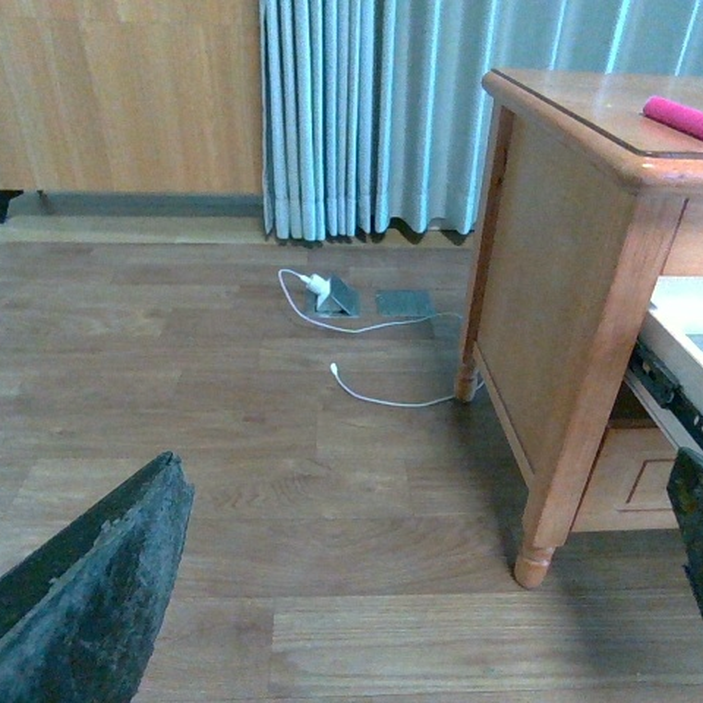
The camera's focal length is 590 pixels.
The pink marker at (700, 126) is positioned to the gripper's right.
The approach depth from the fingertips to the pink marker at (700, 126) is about 37.2 cm.
